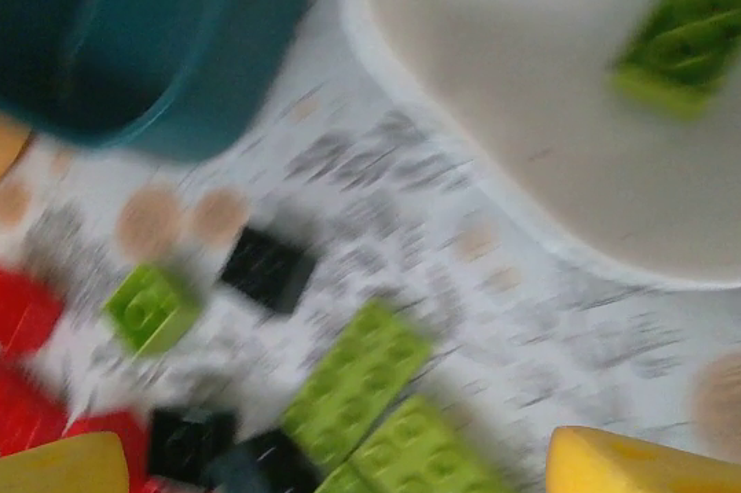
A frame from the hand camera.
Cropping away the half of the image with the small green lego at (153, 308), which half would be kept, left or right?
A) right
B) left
A

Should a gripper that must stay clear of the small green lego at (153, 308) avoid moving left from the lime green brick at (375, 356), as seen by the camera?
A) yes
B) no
A

